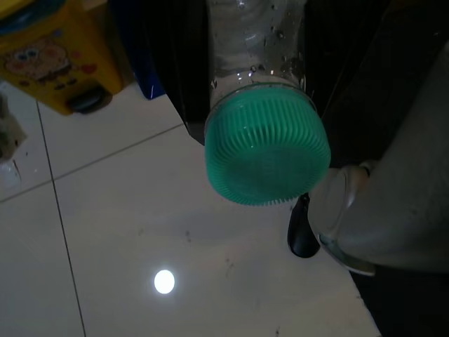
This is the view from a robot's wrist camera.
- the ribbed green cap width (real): 1.1 in
